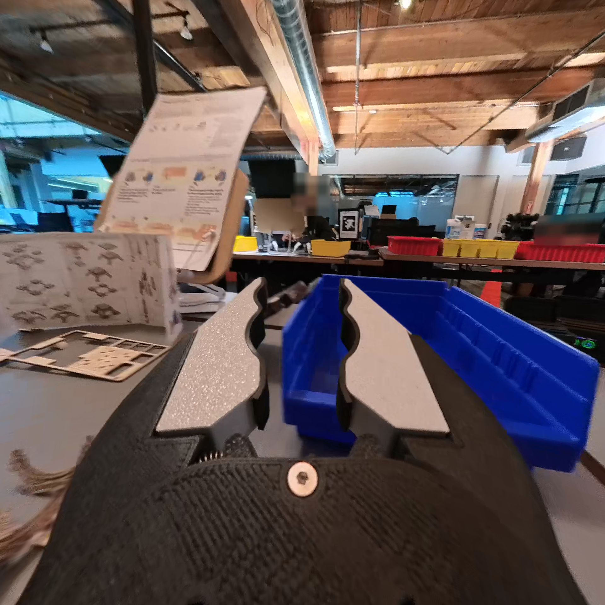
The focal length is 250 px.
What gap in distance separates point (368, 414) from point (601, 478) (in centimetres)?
27.5

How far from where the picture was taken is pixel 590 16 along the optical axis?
115.72 inches

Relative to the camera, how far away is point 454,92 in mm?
4336

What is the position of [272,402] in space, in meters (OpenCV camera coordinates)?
(-0.032, 0.107, 0.272)

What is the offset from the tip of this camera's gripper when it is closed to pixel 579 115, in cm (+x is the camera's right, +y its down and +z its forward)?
(395.0, -265.9, 347.0)

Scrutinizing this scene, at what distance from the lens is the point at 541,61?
382.7cm

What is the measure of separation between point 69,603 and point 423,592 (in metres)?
0.05

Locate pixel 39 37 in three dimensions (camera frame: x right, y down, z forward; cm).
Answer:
(-383.3, -385.1, 369.5)

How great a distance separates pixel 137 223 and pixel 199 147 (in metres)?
0.20

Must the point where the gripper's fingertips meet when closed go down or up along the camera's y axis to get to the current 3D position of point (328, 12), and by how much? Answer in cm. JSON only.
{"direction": "up", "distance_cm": 354.9}

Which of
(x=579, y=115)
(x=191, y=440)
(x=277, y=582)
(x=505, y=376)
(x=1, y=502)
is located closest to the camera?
(x=277, y=582)

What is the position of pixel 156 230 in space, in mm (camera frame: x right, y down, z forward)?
(-282, -139, 491)

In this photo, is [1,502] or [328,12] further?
[328,12]

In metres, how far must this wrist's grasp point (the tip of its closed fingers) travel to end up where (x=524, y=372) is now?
0.22

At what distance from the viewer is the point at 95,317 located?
1.483ft

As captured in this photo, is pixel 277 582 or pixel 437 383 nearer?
pixel 277 582

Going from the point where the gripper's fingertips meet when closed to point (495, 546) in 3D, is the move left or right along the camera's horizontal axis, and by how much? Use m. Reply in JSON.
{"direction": "right", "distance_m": 0.032}

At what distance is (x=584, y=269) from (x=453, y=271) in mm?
652

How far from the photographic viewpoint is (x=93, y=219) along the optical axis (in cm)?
440.9

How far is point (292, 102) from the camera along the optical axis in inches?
166.31

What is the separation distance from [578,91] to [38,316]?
6.11 m

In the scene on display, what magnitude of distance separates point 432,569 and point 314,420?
0.17 metres

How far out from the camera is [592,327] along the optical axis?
1.294ft

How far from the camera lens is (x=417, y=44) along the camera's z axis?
331.2 centimetres

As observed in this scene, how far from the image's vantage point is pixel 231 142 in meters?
0.50

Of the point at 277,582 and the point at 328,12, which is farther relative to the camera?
the point at 328,12

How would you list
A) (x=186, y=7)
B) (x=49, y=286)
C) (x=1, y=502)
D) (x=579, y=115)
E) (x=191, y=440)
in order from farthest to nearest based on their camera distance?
(x=579, y=115)
(x=186, y=7)
(x=49, y=286)
(x=1, y=502)
(x=191, y=440)
